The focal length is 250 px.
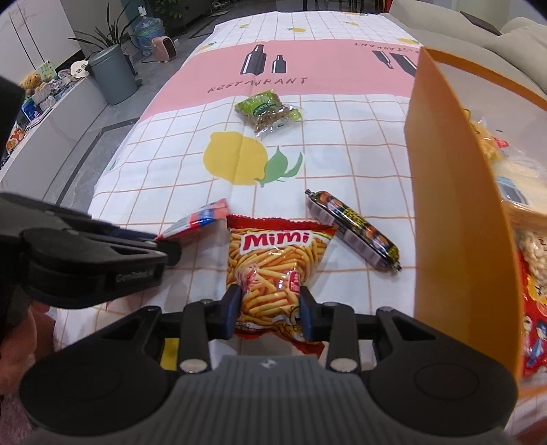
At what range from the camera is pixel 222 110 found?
0.333m

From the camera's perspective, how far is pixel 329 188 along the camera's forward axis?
240 mm

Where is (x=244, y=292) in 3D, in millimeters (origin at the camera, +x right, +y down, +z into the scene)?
(-14, 32, 133)

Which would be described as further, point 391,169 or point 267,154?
point 267,154

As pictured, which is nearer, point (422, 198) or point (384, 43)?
point (422, 198)

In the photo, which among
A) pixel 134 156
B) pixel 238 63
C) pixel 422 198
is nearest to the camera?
pixel 422 198

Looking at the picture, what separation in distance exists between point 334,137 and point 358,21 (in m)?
0.679

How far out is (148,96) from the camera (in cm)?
131.4

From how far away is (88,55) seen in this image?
126.0 cm

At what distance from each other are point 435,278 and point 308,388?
0.142 meters

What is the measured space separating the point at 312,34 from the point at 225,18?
9.541ft

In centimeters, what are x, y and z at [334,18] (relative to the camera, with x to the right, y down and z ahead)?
(20.9, -70.0, 60.7)

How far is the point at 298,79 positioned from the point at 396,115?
16.9 centimetres

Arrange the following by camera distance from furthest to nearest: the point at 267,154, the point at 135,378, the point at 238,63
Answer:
1. the point at 238,63
2. the point at 267,154
3. the point at 135,378

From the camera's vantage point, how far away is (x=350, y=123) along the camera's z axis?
0.951ft

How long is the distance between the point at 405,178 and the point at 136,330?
26.1cm

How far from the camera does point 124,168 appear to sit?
30.2cm

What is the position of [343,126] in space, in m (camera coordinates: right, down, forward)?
(0.089, -0.128, 0.287)

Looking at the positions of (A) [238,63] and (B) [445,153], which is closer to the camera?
(B) [445,153]

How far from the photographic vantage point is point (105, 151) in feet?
3.508

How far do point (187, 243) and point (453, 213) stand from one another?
8.42 inches

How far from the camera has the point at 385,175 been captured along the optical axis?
0.240 meters

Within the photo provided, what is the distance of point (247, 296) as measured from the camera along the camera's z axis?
0.426ft
